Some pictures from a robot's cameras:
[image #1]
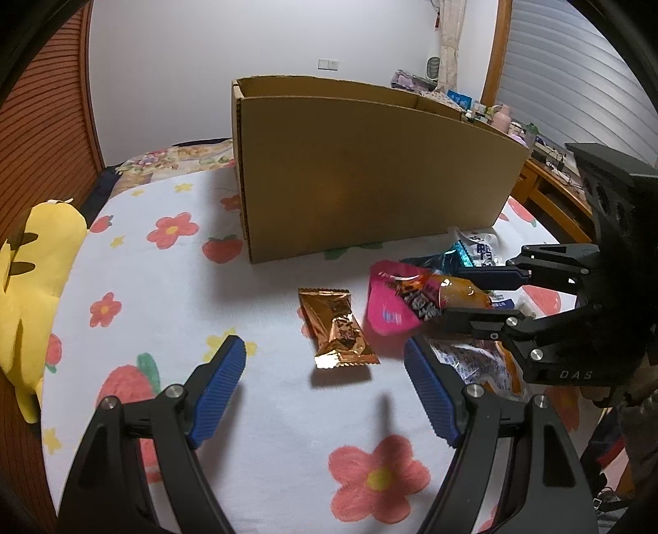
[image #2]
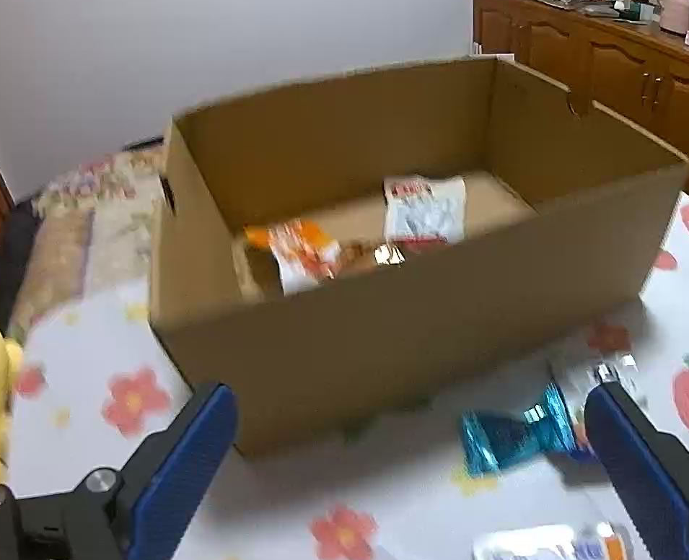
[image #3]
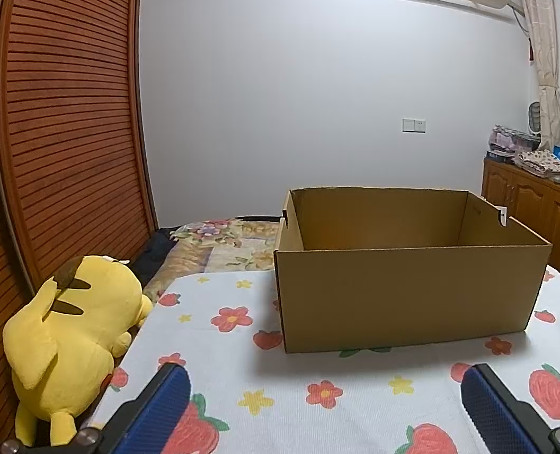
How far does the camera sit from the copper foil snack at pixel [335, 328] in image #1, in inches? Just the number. 5.5
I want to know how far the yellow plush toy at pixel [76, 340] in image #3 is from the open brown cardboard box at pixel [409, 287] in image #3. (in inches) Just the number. 23.2
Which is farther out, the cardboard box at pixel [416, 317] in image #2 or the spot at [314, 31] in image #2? spot at [314, 31] in image #2
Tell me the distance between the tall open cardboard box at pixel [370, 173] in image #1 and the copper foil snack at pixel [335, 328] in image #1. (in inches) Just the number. 4.1
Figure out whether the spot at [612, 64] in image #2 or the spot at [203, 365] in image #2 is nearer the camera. spot at [203, 365] in image #2
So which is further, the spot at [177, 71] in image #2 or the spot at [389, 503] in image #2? spot at [177, 71] in image #2
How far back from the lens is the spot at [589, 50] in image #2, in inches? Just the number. 52.7
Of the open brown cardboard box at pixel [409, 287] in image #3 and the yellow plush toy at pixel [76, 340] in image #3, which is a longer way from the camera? yellow plush toy
